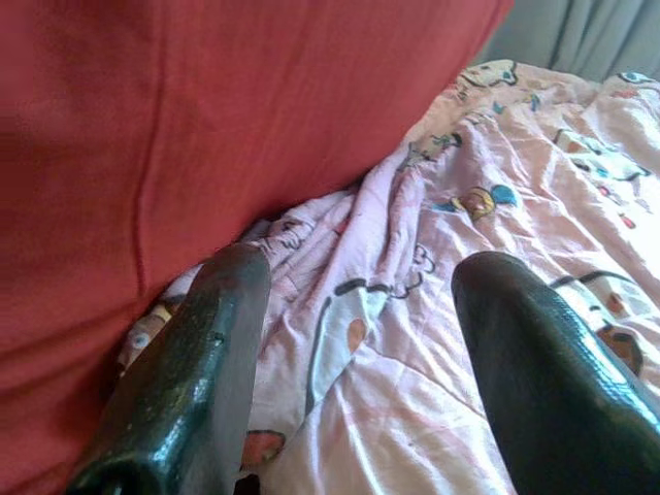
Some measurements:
estimated 3D distance, pixel (x=582, y=289) to pixel (x=509, y=288) (millimeters): 553
pixel (x=15, y=257) → pixel (x=309, y=147) length (millimeters): 262
spatial distance pixel (x=308, y=17) to pixel (x=609, y=23) (millimeters): 1400
pixel (x=277, y=239) observed depth (millimeters): 433
camera depth of pixel (x=582, y=289) (millimeters): 545
depth reading for pixel (x=15, y=257) (millimeters): 169
nearer item, pixel (x=609, y=23) vs pixel (x=309, y=147): pixel (x=309, y=147)
